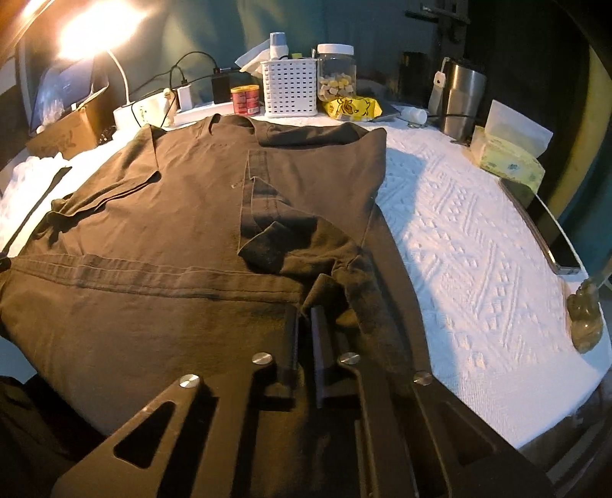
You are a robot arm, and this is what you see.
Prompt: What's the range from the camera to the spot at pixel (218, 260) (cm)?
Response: 15.0

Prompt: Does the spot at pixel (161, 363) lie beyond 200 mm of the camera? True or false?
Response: false

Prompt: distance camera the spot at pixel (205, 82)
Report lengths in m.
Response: 0.386

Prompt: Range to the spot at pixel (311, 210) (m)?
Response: 0.182

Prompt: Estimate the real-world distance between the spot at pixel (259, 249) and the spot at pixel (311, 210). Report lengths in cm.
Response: 5.9

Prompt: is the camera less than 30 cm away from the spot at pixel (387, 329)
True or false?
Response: true

